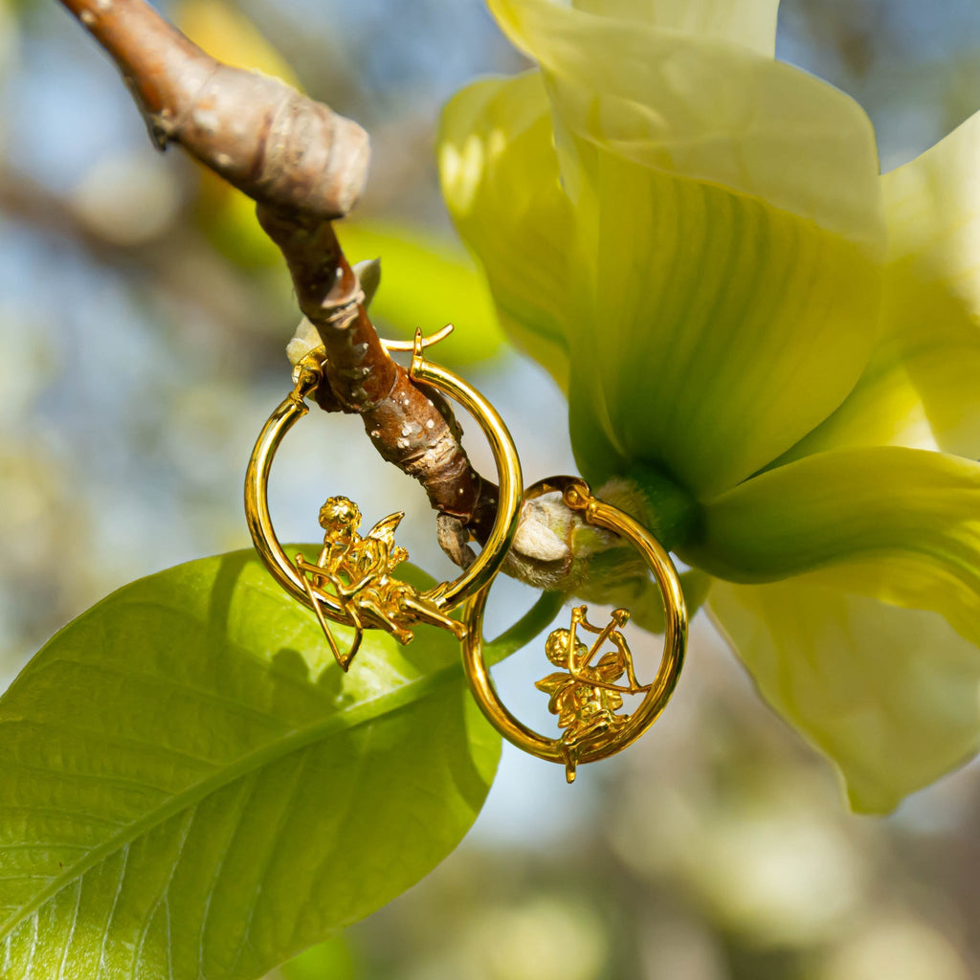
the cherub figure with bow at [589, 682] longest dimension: 0.015m.
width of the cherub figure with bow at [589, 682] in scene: 0.009m.
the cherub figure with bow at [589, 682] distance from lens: 0.130m.
